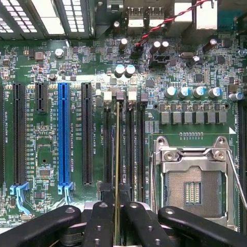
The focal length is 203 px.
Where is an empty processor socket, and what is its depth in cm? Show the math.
Position in the image: (190, 188)
Edges: (159, 181), (233, 180)
Size in pixels = √((233 - 159)² + (181 - 180)²) = 74 px
Physical size ≈ 6.9 cm
Depth = focal length × physical size / size in pixels = 203 × 6.9 / 74 = 18.9 cm
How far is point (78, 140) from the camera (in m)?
0.187
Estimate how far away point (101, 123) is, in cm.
18.7
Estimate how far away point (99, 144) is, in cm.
18.7
